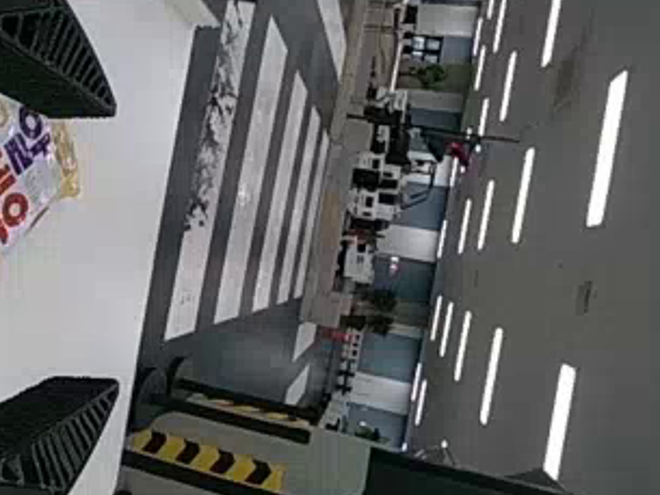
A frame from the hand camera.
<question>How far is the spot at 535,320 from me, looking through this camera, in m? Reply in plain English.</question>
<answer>5.05 metres or so.</answer>
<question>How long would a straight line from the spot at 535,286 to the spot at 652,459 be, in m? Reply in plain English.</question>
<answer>About 2.68 metres.</answer>
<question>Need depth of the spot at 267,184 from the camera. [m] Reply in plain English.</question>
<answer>It's 3.97 metres away.</answer>
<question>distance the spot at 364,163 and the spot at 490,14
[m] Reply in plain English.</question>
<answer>That's roughly 6.33 metres.</answer>
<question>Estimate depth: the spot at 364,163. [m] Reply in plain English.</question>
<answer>Depth: 9.39 metres.</answer>
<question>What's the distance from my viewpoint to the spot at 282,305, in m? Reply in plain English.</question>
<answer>5.49 metres, roughly.</answer>
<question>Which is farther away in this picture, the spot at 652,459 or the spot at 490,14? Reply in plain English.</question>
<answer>The spot at 490,14 is the more distant one.</answer>
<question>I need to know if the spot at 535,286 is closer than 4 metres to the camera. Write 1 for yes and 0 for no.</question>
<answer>0</answer>
